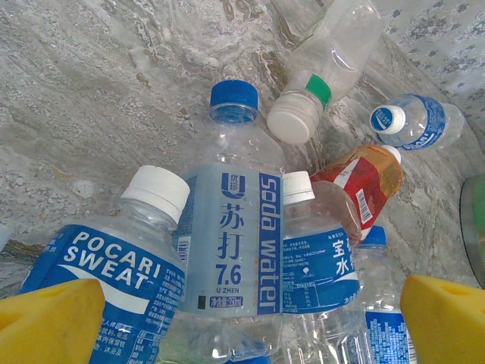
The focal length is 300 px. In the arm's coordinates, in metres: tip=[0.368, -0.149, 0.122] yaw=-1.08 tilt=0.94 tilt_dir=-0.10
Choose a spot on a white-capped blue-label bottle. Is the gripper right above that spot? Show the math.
White-capped blue-label bottle: pixel (125, 250)
Spot straight below the gripper: (182, 287)
Error right in the image ≈ -0.027 m
Error up in the image ≈ 0.015 m
Image right, in the arm's axes = (cos(yaw), sin(yaw)) = (cos(-1.08), sin(-1.08)) = (0.471, -0.882)
Image up, in the arm's axes = (-sin(yaw), cos(yaw)) = (0.882, 0.471)
Move = error right × image right + error up × image up = -0.027 × (0.471, -0.882) + 0.015 × (0.882, 0.471) = (0.001, 0.031) m
Goal = tip + move = (0.368, -0.149) + (0.001, 0.031) = (0.369, -0.118) m
Distance to move = √(0.001² + 0.031²) = 0.031 m
Lined up (within 0.02 m)? 0.031 ≥ 0.02, so no
